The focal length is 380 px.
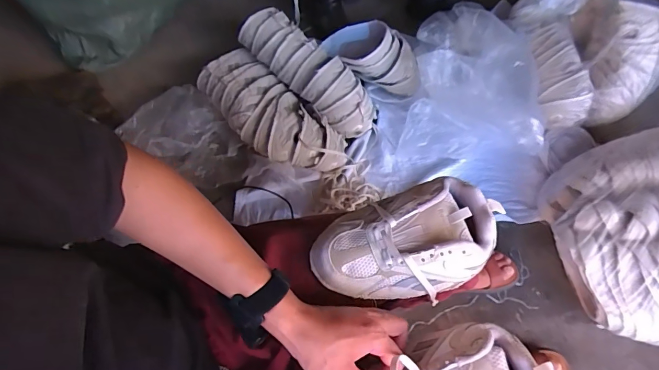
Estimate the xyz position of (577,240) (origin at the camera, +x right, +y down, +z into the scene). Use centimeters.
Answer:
(51.6, 11.5, 79.2)

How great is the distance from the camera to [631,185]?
2.624 feet

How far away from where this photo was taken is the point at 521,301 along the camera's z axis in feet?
2.839

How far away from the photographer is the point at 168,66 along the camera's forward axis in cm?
110.1

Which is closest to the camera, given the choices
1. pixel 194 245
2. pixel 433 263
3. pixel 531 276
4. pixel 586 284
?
pixel 194 245

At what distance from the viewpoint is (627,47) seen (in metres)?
0.920

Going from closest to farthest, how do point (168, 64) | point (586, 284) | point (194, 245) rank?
1. point (194, 245)
2. point (586, 284)
3. point (168, 64)

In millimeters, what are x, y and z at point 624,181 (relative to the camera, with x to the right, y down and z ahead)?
(622, -8, 803)

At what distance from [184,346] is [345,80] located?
0.719 metres

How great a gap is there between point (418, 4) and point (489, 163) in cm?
61.3

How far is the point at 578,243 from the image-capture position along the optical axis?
780 millimetres

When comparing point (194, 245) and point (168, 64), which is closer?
point (194, 245)

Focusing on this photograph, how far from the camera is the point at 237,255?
360 mm

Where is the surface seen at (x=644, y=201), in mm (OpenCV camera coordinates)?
(644, 35, 780)

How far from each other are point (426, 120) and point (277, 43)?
1.394 feet

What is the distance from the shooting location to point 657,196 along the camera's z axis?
784mm

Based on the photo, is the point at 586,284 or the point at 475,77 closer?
the point at 586,284

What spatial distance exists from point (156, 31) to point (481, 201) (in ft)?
3.386

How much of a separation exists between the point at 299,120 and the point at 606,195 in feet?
2.262

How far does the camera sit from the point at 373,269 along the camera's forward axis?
1.426ft

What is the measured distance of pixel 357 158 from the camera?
39.97 inches

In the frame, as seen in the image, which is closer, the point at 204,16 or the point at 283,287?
the point at 283,287

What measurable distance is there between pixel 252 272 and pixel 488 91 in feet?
2.590
